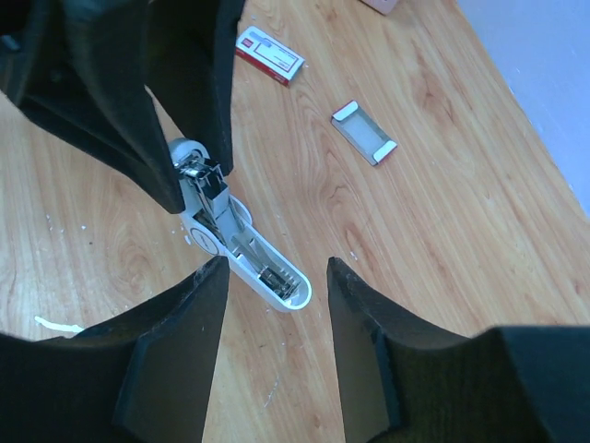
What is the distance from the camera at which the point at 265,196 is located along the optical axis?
33.4cm

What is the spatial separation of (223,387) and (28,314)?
0.146 meters

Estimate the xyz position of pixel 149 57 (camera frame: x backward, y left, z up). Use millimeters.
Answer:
(-156, 63, 71)

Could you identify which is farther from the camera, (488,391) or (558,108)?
(558,108)

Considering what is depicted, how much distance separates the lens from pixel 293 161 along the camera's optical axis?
35.7 centimetres

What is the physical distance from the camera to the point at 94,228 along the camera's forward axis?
27.8 centimetres

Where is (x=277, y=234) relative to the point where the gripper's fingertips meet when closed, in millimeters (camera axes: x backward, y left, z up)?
(-176, 7, 5)

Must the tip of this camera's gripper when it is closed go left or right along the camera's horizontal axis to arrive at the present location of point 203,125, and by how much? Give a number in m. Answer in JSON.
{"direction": "left", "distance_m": 0.036}

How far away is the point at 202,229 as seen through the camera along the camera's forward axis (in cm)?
18.9

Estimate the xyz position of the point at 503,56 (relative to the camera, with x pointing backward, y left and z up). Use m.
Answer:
(-0.512, -0.305, 0.234)

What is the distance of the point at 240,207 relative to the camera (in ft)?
0.656

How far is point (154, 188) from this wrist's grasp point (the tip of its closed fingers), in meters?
0.069

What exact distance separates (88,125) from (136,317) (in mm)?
93

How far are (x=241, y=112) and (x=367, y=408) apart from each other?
0.327 metres

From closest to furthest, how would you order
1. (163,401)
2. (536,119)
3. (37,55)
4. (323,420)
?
(163,401), (37,55), (323,420), (536,119)

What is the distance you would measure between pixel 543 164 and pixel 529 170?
32mm

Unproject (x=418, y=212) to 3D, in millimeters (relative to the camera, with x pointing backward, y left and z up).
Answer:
(-384, -136, 7)

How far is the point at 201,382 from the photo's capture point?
0.345 feet

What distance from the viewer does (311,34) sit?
1.403ft

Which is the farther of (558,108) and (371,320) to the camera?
(558,108)

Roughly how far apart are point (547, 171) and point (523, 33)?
19.0cm

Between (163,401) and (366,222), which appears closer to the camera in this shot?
(163,401)

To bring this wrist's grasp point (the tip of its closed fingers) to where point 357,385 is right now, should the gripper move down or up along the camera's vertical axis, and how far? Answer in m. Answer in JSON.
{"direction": "down", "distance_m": 0.020}

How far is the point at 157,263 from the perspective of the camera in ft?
0.931

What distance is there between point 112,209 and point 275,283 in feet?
0.544

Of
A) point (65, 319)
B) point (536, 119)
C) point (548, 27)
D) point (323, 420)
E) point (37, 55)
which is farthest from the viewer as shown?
point (536, 119)

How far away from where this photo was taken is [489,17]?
0.515 m
